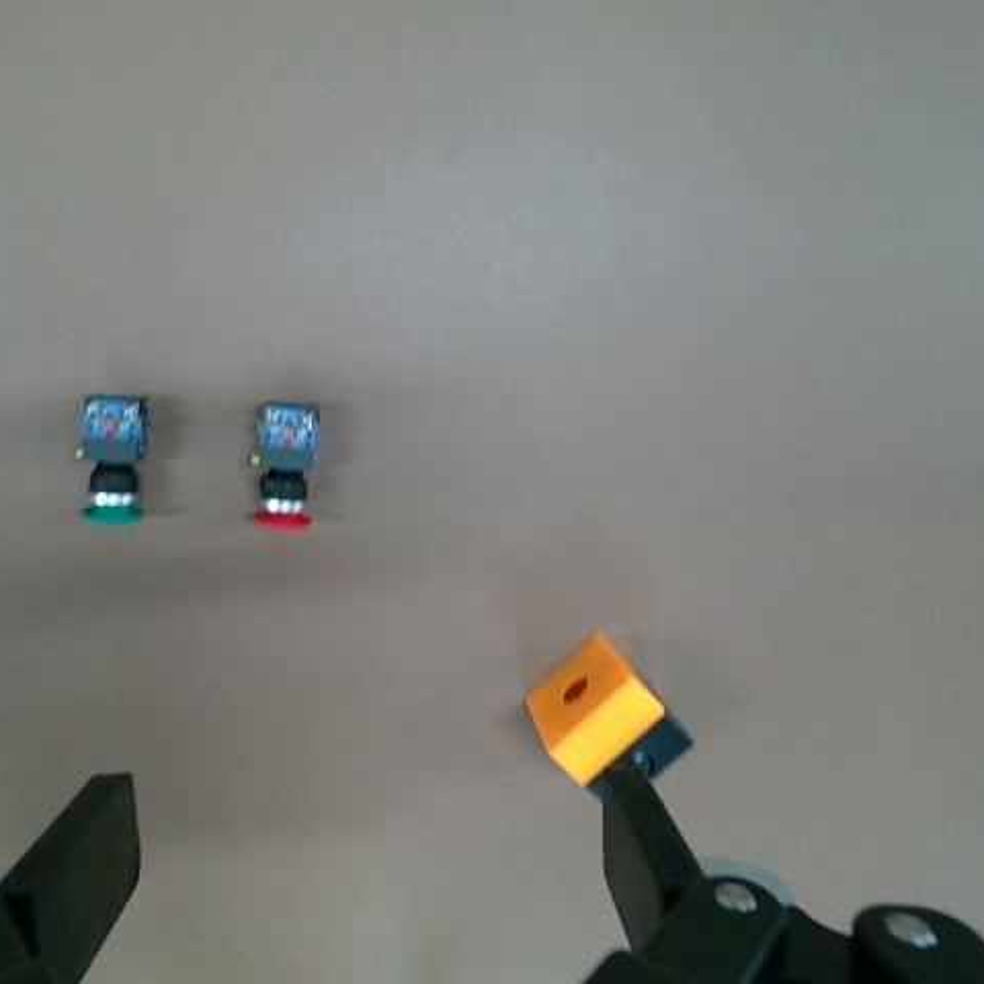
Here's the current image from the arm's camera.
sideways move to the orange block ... 12.1 cm right
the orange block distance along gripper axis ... 32.2 cm
